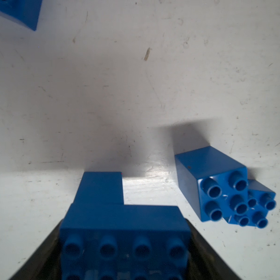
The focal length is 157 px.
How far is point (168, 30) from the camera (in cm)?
10.7
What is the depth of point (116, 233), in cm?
7.4
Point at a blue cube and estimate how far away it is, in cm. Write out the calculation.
Position in the image: (99, 189)
Opposite edges: (78, 188), (122, 188)
Size in pixels = 122 − 78 = 44 px
True size ≈ 3.0 cm
Depth = focal length × true size ÷ size in pixels = 157 × 3.0 ÷ 44 = 10.7 cm
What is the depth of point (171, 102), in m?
0.119
